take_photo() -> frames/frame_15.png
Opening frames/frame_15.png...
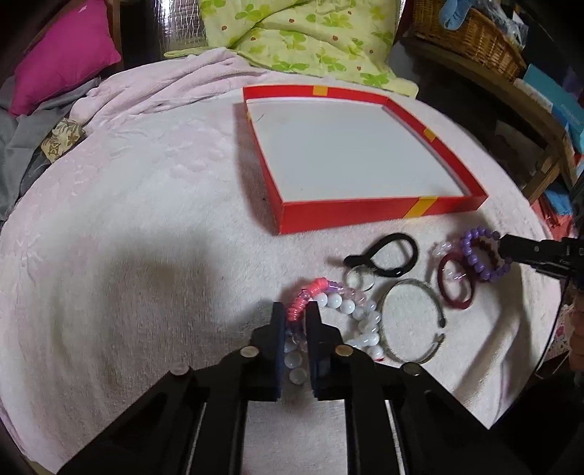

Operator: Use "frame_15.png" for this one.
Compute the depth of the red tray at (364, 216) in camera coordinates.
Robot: Somewhere near 16.4 cm.
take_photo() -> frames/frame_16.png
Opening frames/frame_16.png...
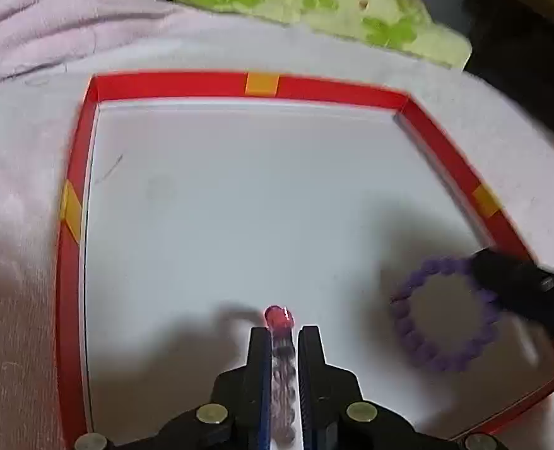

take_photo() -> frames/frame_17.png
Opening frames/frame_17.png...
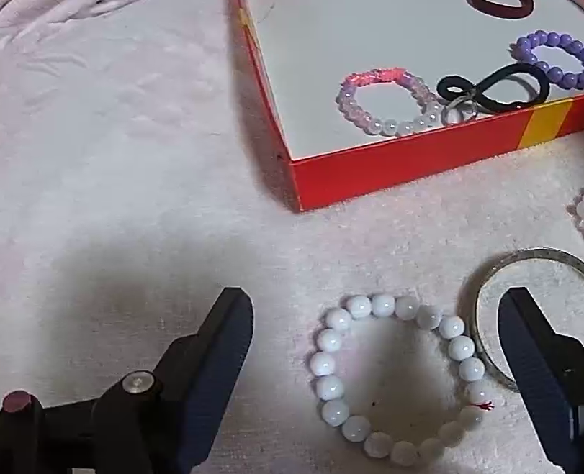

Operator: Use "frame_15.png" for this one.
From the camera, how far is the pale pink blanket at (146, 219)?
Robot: The depth is 15.5 cm.
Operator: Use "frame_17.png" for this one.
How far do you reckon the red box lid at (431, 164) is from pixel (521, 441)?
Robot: It comes to 12.5 cm.
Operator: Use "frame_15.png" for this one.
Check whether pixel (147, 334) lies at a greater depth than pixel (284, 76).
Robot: no
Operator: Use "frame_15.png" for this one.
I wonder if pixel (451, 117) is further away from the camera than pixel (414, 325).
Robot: yes
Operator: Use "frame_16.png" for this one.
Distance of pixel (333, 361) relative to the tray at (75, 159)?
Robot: It comes to 16.2 cm.
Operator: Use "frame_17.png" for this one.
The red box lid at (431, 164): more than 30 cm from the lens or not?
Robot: no
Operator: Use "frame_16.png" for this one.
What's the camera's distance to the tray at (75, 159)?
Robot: Roughly 18.0 cm.
